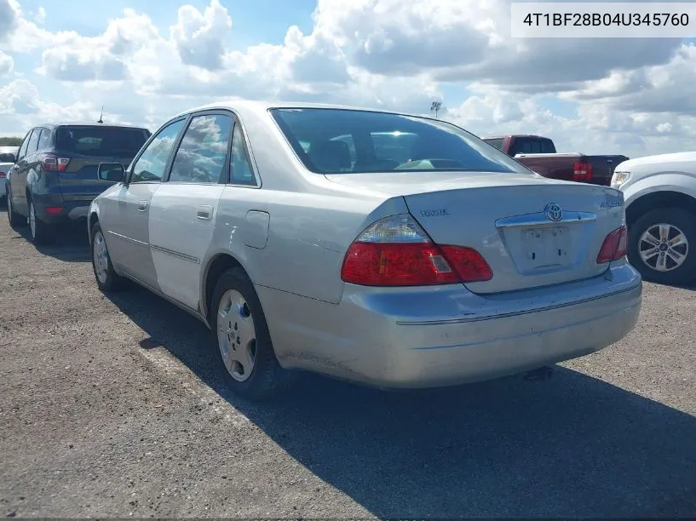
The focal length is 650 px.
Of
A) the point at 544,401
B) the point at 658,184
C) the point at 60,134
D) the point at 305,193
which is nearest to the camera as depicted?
the point at 305,193

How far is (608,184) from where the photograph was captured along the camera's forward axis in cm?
1129

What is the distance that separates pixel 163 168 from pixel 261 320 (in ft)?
6.17

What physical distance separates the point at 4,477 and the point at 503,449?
2196 millimetres

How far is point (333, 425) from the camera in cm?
329

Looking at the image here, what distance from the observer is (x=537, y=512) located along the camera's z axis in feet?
8.20

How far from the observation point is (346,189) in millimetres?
2878

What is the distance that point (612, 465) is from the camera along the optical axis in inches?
113

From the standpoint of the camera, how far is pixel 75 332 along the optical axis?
4.89 m

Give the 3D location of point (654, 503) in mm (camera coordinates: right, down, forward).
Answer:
(1213, 962, 2561)

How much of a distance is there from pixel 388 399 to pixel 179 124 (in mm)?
2467

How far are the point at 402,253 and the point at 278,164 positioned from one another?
101cm

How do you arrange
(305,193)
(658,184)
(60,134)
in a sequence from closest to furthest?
(305,193) < (658,184) < (60,134)

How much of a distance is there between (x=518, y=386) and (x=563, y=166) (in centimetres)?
742

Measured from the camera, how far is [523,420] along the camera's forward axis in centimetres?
334

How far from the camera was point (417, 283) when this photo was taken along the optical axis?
2.62 meters

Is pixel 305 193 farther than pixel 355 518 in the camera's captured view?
Yes

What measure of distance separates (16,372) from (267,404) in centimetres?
170

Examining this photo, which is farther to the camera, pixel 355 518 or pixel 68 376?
pixel 68 376

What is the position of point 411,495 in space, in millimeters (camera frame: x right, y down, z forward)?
(258, 951, 2618)

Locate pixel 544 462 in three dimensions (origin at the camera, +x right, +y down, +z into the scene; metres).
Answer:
(0.88, 0.90, 2.90)

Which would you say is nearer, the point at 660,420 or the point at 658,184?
the point at 660,420

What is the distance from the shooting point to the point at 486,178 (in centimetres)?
317
